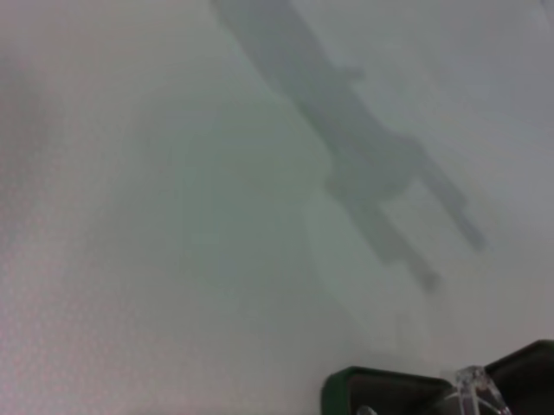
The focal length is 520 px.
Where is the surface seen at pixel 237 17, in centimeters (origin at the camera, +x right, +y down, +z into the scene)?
(-2.8, -11.8, 32.5)

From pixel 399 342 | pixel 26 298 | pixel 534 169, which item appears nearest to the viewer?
pixel 26 298

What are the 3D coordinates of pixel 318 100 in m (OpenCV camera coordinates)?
(0.022, -0.067, 0.322)

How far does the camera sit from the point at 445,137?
0.38m

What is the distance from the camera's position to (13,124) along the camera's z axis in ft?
0.70

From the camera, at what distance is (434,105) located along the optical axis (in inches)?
15.51

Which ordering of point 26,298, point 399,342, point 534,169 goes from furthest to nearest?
point 534,169 → point 399,342 → point 26,298

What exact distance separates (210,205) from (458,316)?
151mm

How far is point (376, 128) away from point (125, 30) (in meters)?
0.16

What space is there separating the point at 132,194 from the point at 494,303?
216 millimetres

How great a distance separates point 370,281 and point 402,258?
3.1 centimetres

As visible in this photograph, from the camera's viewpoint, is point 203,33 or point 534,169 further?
point 534,169

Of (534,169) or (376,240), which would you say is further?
(534,169)

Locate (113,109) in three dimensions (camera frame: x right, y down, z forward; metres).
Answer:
(-0.077, -0.046, 0.241)

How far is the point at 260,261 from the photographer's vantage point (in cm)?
24.2

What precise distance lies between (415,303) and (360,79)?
0.530ft

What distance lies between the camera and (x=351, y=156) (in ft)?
1.02

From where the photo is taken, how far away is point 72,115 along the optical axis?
0.23 m

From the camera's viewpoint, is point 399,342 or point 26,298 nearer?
point 26,298

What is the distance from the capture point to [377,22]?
41.7 cm

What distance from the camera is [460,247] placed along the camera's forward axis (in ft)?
1.05

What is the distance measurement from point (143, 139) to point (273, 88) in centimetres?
9.5

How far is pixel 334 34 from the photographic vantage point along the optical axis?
0.37m
